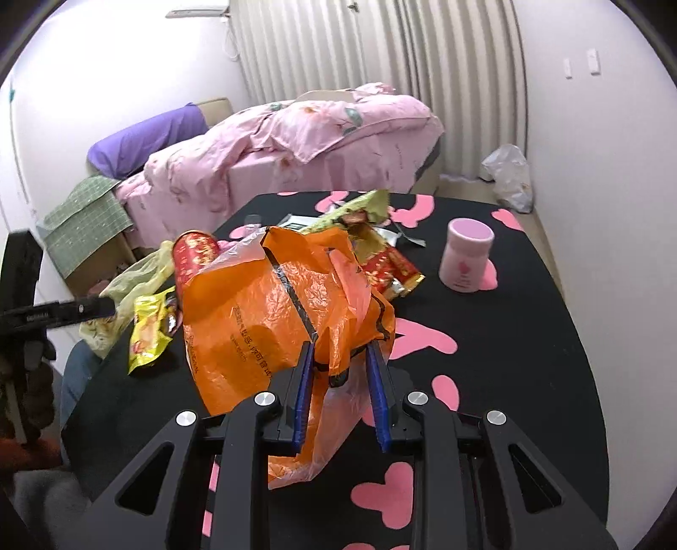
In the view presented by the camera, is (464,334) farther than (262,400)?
Yes

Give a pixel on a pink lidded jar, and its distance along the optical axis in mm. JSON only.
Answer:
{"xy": [466, 258], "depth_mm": 240}

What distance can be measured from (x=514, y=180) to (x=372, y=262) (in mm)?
1661

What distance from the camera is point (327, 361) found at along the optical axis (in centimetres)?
10.7

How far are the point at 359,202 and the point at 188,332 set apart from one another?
18.6cm

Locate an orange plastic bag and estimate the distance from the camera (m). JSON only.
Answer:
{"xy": [271, 313], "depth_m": 0.123}

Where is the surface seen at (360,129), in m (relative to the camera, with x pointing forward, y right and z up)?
(0.548, 0.051, 0.373)

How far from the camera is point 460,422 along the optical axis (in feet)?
0.223

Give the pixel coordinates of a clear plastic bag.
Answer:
(508, 174)

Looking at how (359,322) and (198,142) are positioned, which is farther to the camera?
(198,142)

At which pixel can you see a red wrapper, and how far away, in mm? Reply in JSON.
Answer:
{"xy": [389, 271], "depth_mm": 247}

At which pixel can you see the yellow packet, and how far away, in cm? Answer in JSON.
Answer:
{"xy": [148, 330], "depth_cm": 23.1}

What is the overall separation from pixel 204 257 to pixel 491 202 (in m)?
1.829

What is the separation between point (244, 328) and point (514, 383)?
8.09 inches

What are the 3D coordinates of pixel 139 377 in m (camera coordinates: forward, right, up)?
(0.200, -0.206, -0.096)

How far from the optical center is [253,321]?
124 millimetres

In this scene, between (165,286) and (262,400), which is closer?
(262,400)

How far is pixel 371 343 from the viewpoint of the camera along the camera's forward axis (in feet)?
0.369

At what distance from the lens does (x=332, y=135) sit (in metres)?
0.511

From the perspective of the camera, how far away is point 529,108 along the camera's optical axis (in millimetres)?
1224

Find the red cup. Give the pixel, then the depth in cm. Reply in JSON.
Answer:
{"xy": [195, 254], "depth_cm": 24.2}

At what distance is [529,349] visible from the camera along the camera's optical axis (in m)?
0.190

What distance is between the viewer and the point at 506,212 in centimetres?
40.5
